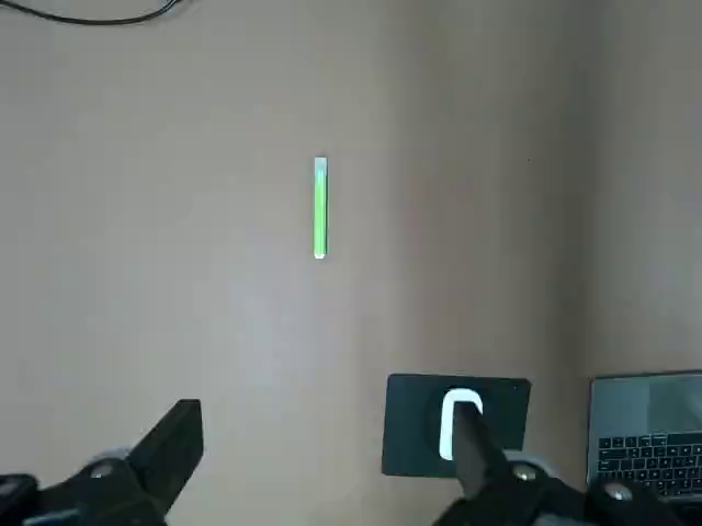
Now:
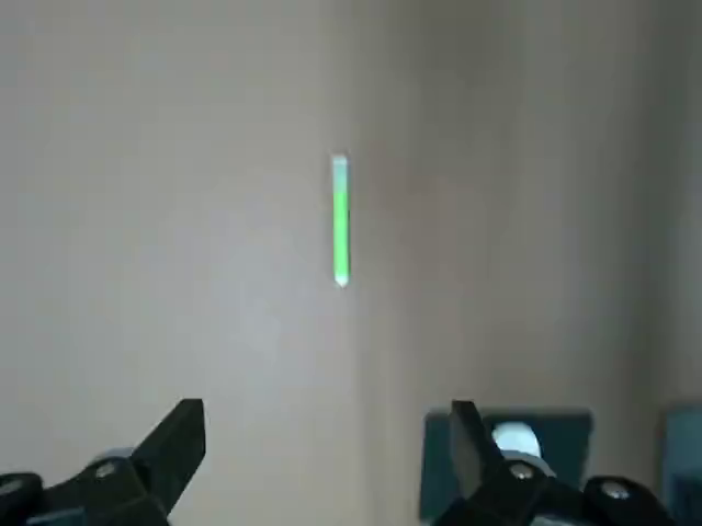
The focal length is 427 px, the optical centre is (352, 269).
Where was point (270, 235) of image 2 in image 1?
[264, 219]
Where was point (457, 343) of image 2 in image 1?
[414, 314]
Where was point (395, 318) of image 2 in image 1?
[363, 291]
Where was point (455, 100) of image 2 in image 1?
[411, 118]
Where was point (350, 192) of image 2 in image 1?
[328, 187]
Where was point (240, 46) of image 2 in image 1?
[247, 74]
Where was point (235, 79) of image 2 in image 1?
[242, 98]
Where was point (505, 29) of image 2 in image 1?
[449, 65]
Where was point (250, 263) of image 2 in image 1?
[247, 242]
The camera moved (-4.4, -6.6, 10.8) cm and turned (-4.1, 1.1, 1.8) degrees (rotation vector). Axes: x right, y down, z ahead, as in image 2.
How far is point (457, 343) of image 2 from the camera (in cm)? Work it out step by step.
In image 1: (414, 314)
Lens distortion: small
Without the rotation = (414, 314) rotated by (4.1, -1.1, -1.8) degrees = (406, 281)
Parallax in y = 281 - 343 = -62 px
Pixels from centre = 281 - 269 = 12 px
Depth = (focal length × move down - pixels from centre × move ahead) / parallax = (427 × (-6.6) - 12 × 10.8) / (-62) = (-2818.2 - 129.6) / (-62) = -2947.8 / (-62) = 47.5 cm
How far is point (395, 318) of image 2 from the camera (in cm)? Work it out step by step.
In image 1: (363, 291)
Lens distortion: small
Without the rotation = (363, 291) rotated by (4.1, -1.1, -1.8) degrees = (355, 260)
Parallax in y = 260 - 318 = -58 px
Pixels from centre = 260 - 269 = -9 px
Depth = (focal length × move down - pixels from centre × move ahead) / parallax = (427 × (-6.6) - (-9) × 10.8) / (-58) = (-2818.2 - (-97.2)) / (-58) = -2721 / (-58) = 46.9 cm
